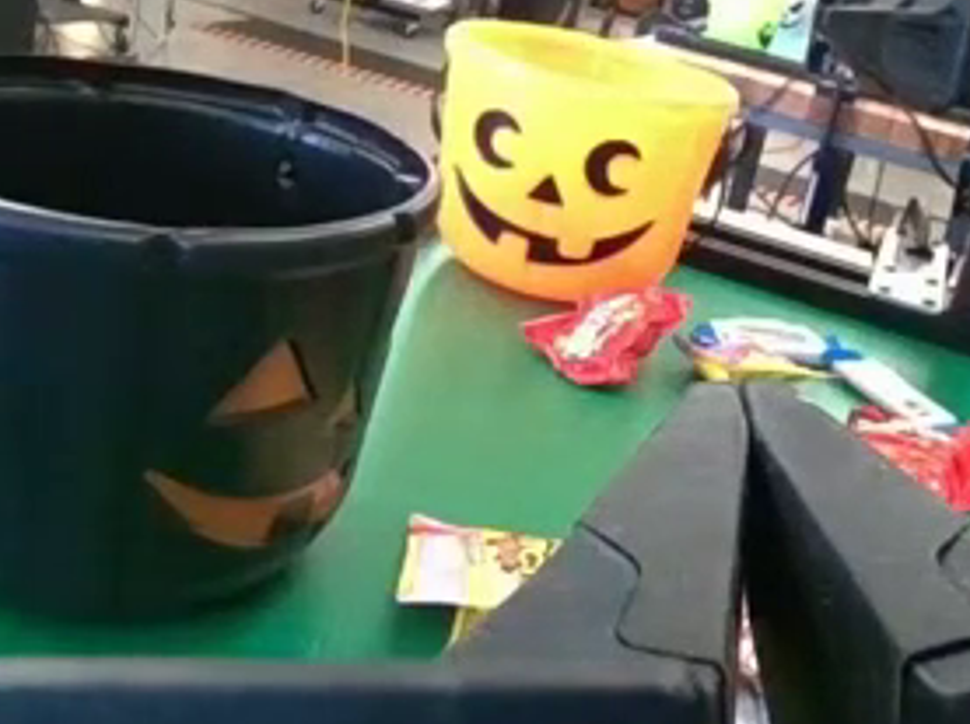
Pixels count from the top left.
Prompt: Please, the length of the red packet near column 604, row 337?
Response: About 0.075 m, I think.

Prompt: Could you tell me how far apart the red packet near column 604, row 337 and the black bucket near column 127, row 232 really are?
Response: Just about 0.330 m.

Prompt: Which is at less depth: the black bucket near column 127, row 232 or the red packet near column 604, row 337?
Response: Going with the black bucket.

